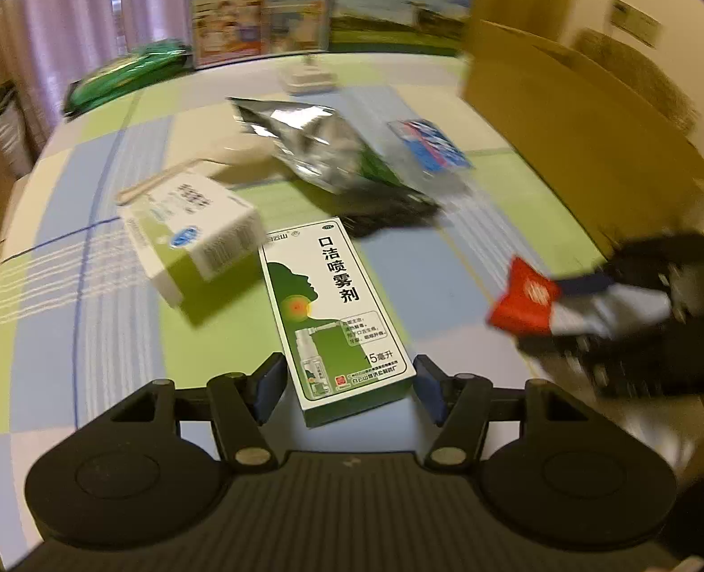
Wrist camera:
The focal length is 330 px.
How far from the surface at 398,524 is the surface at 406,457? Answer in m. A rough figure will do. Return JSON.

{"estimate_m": 0.02}

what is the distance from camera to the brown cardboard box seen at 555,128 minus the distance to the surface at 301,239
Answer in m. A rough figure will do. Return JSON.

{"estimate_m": 0.09}

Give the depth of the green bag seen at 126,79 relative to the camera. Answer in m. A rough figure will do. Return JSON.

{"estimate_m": 0.34}

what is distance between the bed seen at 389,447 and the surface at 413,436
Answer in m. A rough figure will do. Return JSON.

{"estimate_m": null}

